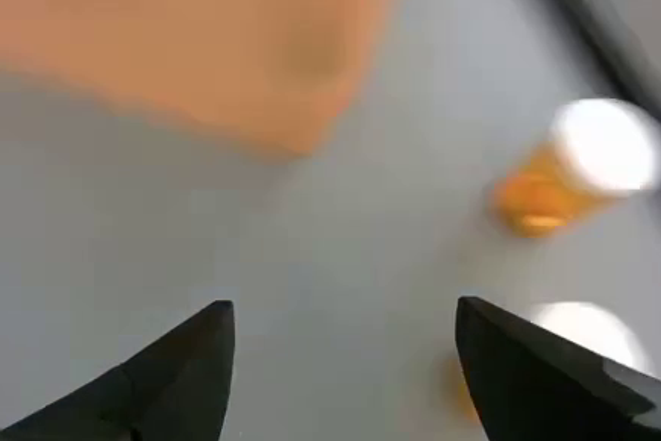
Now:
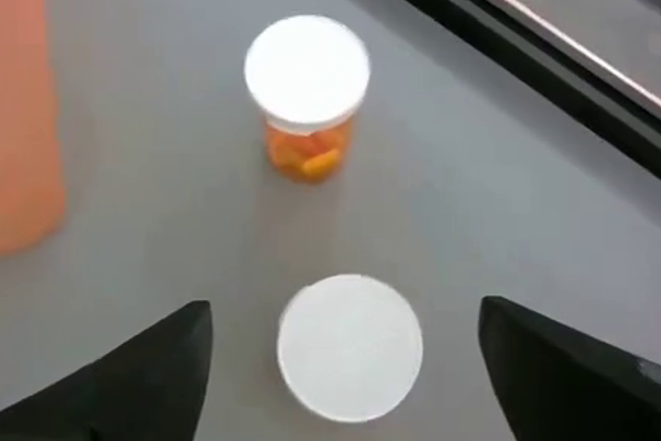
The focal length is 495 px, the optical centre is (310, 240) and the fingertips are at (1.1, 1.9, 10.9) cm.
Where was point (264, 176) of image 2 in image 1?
[472, 220]
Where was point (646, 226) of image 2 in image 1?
out of view
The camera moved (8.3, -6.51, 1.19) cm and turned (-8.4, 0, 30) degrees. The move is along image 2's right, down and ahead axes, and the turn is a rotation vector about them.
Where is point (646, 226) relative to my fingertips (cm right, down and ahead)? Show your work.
Same point in image 1: out of view, so can't triangulate
Depth by eye: about 19.4 cm
Right of the camera: about 13.4 cm
Down from the camera: about -0.5 cm
From the fingertips = (right, down, depth) - fingertips = (13.4, -0.5, 19.4) - (1.1, 1.9, 10.9) = (12.3, -2.4, 8.5) cm
If I closed now, would that point be between the fingertips? no
